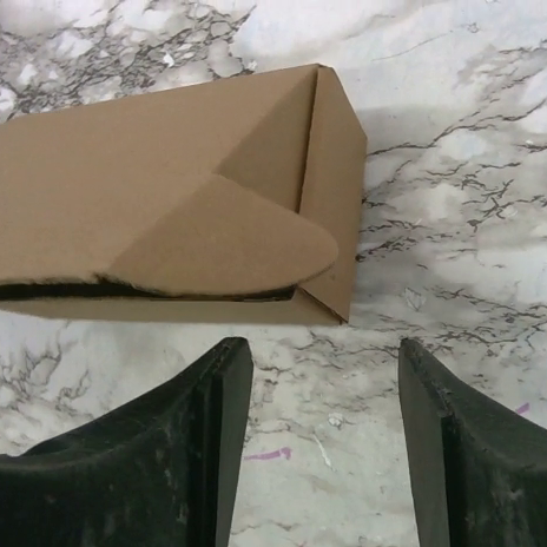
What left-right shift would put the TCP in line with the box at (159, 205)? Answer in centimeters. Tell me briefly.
From here, 3.7 cm left.
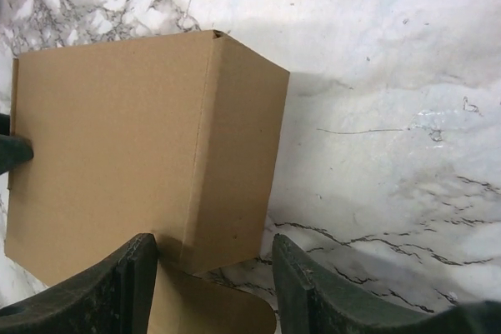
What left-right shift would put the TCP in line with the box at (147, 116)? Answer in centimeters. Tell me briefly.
From here, 2.8 cm left.
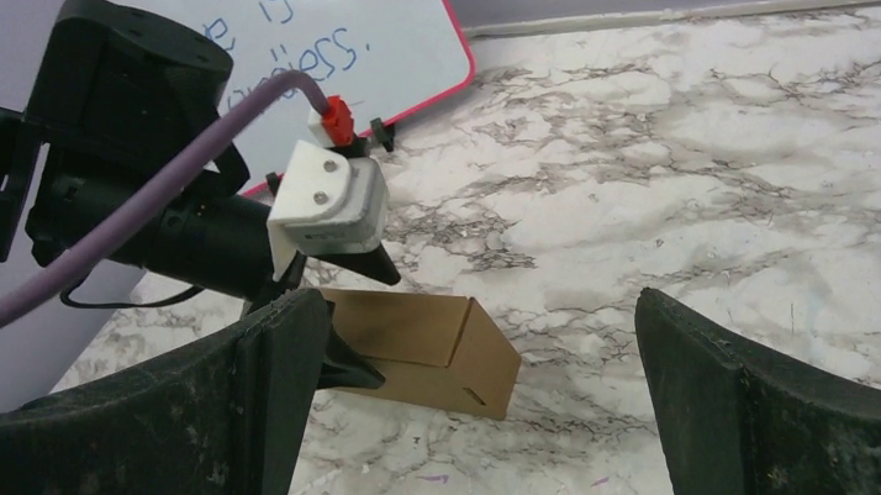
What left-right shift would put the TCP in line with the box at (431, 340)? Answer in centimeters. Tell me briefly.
From here, 3.7 cm left.
